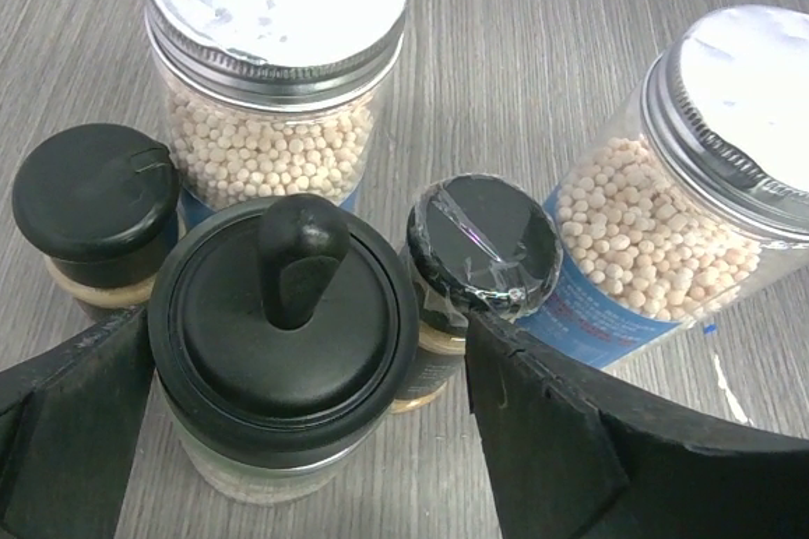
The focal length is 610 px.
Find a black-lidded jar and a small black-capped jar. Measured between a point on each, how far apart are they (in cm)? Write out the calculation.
Black-lidded jar: at (282, 306), depth: about 12.0 cm
Small black-capped jar: at (94, 198), depth: about 14.9 cm
Difference in the image plane: about 5.4 cm
Depth difference = 14.9 - 12.0 = 2.9 cm
Total distance = sqrt(difference in the image plane^2 + depth difference^2) = sqrt(5.4^2 + 2.9^2) = 6.1 cm
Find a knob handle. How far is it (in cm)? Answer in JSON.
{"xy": [303, 238], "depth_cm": 10.1}
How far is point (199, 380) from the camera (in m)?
0.127
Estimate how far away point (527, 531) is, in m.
0.104
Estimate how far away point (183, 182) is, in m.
0.167
